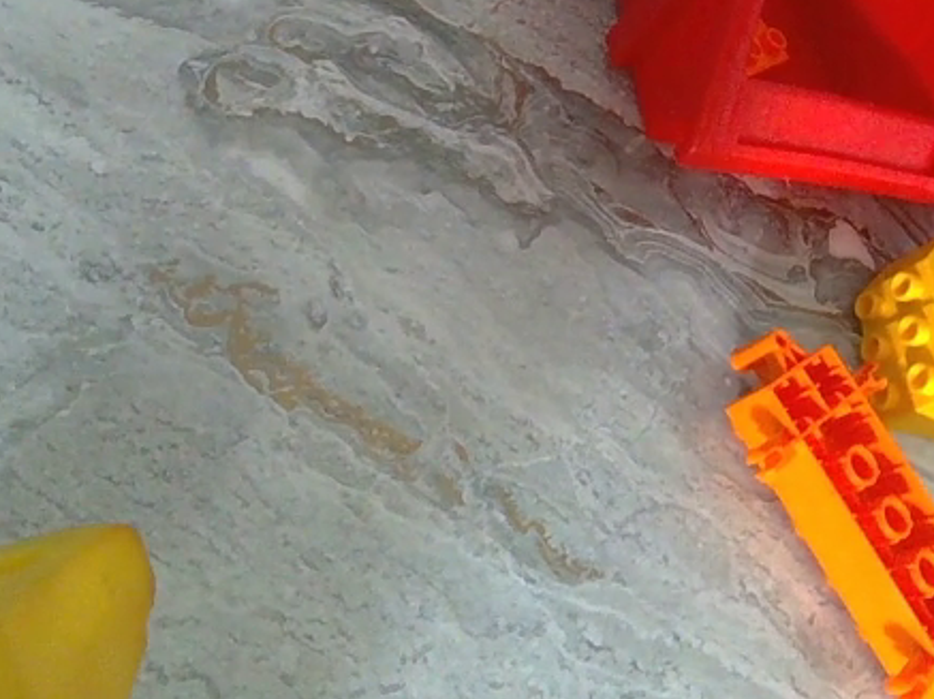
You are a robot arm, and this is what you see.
Question: Where would you grab the flat orange brick at (875, 563), its left or right side, to pull it in toward the middle of the image?
Answer: left

Question: When the flat orange brick at (875, 563) is dragged toward the photo's centre, which side of it leads, right or left?
Answer: left

